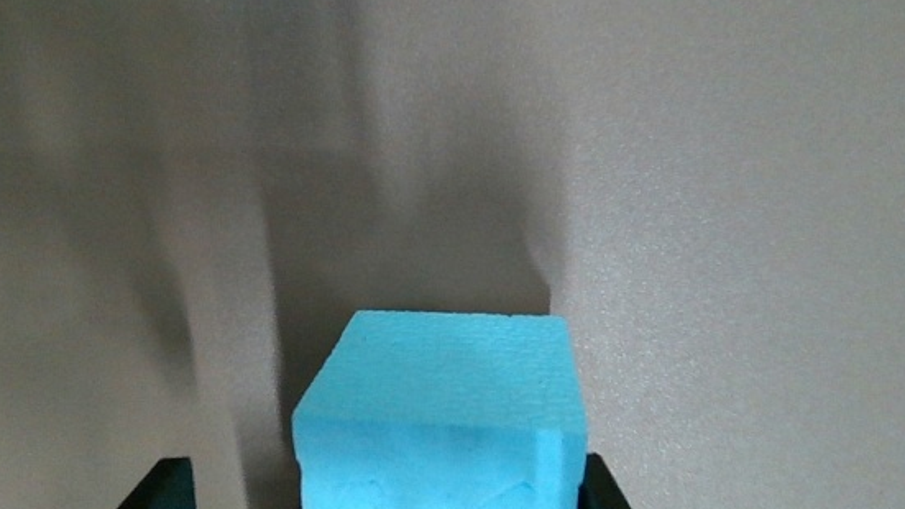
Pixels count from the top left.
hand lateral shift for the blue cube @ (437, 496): 0.013 meters to the right
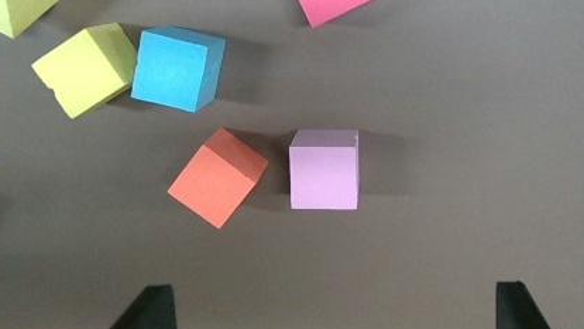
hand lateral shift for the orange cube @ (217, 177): 0.125 meters to the left
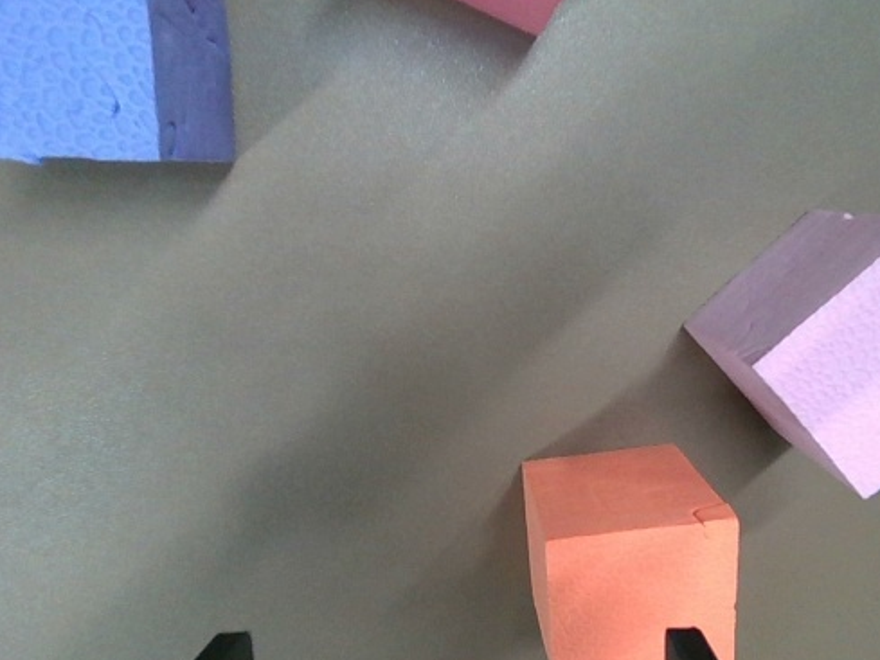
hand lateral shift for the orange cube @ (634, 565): 0.049 meters to the right
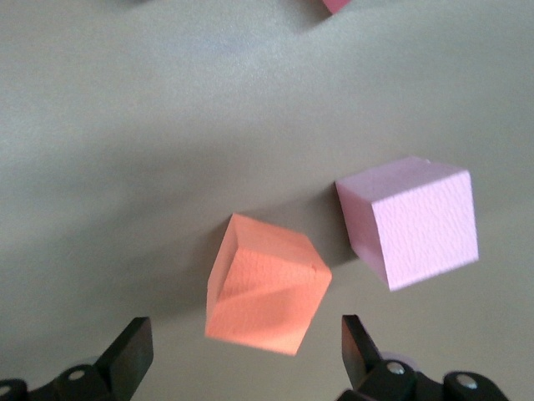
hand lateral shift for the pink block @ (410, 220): 0.092 meters to the right
